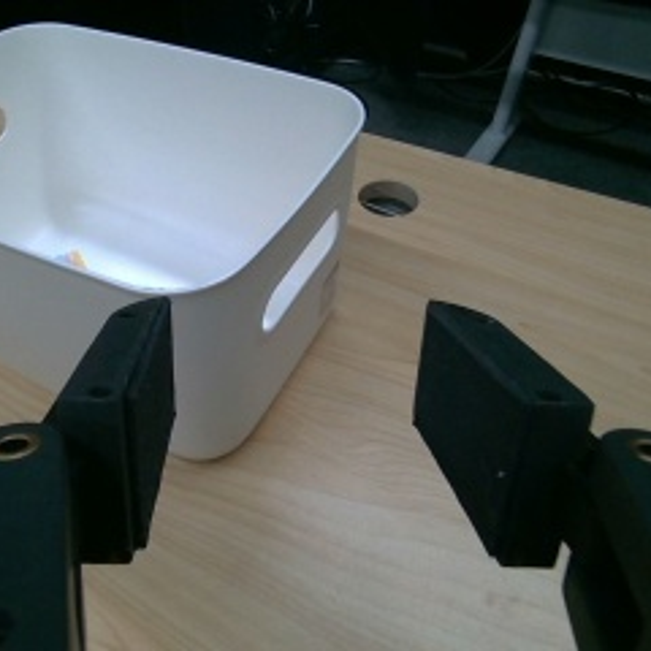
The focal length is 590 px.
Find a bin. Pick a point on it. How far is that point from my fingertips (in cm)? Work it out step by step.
Where the fingertips would meet: pixel (295, 359), depth ~ 11.2 cm
Bin: pixel (25, 297), depth ~ 27.4 cm
Ahead = object depth - fingertip depth = 27.4 - 11.2 = 16.2 cm
Right of the fingertips ~ -11.2 cm
Down from the fingertips ~ -2.0 cm
Distance = sqrt(ahead**2 + right**2 + down**2) = sqrt(16.2**2 + (-11.2)**2 + (-2.0)**2) = 19.8 cm
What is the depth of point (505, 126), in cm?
167.0
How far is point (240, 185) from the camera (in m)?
0.401
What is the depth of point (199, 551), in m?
0.302
